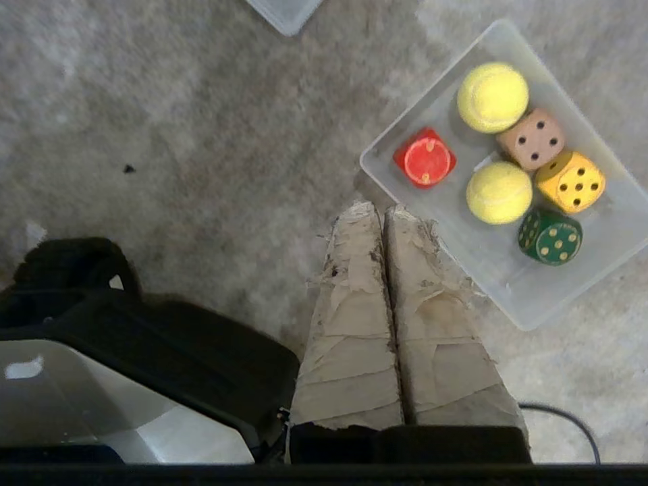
Check whether the width of the yellow die at (570,181) is under 0.03m.
A) No
B) Yes
A
Distance of the beige die at (531,138) from the lens?
A) 0.088m
B) 0.040m
C) 0.191m
D) 0.416m
D
Where along the depth axis is the yellow die at (570,181), counting from the camera?
A) 0.429m
B) 0.877m
A
What distance separates the beige die at (531,138) from the dark green die at (549,235)?
A) 0.071m
B) 0.105m
B
